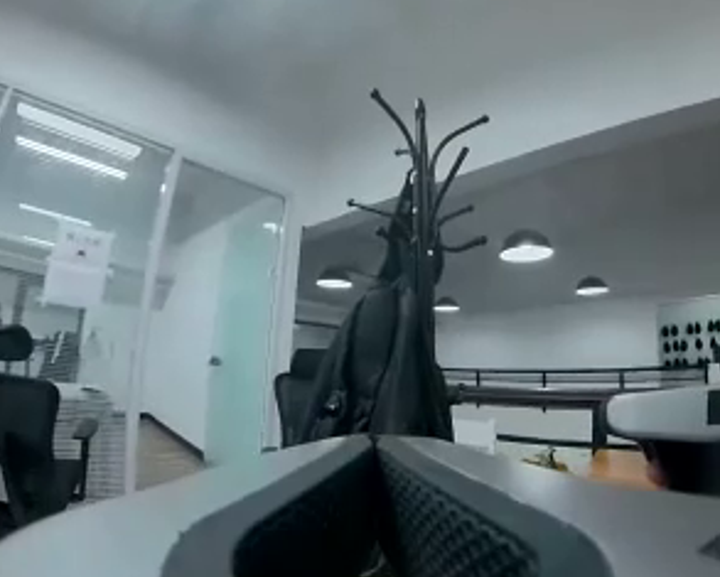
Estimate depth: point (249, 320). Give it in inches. 112.9 in.
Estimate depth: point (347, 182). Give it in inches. 110.5 in.
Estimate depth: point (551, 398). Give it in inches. 61.0 in.
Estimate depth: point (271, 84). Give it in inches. 107.1 in.
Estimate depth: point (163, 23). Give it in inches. 81.6 in.
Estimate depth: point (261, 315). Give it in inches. 110.1 in.
